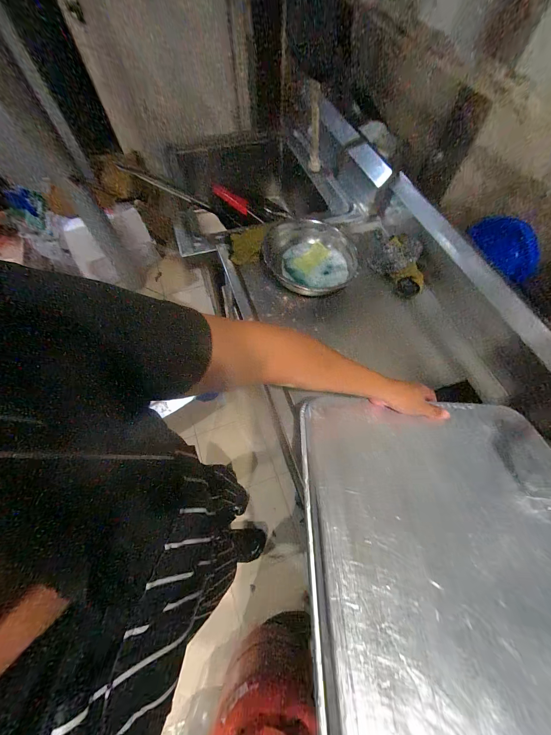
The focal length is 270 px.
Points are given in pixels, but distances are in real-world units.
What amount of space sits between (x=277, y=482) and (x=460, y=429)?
3.068 ft

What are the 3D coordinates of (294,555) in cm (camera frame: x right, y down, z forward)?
(7.6, 74.0, 106.4)

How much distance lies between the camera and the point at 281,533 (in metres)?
1.11

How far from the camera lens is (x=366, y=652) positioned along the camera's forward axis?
249 mm

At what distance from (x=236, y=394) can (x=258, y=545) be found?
0.64 m

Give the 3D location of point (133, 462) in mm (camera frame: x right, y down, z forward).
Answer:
(-166, 111, 316)

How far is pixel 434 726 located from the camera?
0.725ft

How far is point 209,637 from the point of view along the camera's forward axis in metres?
0.99

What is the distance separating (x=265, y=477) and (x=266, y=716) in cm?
67.5

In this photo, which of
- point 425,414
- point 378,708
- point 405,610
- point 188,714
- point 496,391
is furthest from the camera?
point 188,714

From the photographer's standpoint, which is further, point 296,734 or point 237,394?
point 237,394

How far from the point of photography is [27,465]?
267 mm

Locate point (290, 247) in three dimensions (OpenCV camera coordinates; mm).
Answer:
(40, -329, 741)

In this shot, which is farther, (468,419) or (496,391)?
(496,391)

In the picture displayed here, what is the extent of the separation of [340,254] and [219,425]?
940mm

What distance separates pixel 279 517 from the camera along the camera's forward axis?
1147 millimetres

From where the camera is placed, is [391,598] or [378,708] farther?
[391,598]

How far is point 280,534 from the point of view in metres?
1.11

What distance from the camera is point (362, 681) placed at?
0.24 m

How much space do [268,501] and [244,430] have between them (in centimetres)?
33.1

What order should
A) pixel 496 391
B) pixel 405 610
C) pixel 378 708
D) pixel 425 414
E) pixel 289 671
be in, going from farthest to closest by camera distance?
pixel 289 671, pixel 496 391, pixel 425 414, pixel 405 610, pixel 378 708

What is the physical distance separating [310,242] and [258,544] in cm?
113.7

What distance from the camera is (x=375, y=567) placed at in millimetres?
292
